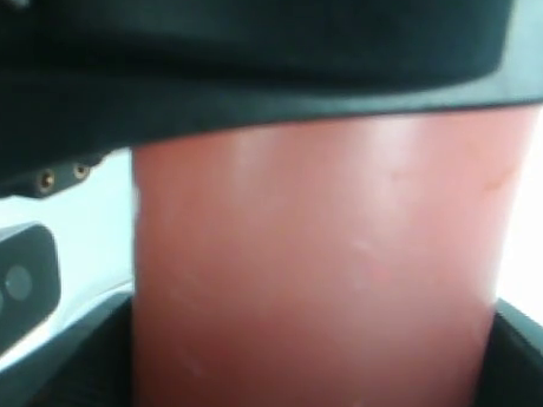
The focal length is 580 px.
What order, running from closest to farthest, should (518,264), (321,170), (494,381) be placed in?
(321,170) → (494,381) → (518,264)

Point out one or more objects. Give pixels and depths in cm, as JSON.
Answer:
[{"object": "bottle", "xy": [319, 273], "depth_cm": 7.2}]

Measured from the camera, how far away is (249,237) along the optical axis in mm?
72

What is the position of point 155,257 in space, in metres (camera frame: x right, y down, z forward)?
(-0.016, 0.008, 0.083)

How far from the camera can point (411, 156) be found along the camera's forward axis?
68 millimetres

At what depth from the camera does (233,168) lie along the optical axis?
7.0cm

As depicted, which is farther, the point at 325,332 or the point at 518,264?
the point at 518,264

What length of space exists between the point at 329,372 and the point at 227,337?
1.6 centimetres

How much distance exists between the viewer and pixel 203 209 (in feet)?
0.242

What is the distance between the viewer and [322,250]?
7.1 centimetres

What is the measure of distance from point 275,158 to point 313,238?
0.011m

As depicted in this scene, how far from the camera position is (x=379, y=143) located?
0.219 feet

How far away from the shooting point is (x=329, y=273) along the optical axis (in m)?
0.072

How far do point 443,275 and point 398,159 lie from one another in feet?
0.063

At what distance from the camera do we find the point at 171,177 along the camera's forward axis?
7.6 centimetres

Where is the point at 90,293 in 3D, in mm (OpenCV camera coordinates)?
(-87, 43, 285)

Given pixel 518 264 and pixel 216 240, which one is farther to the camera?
pixel 518 264
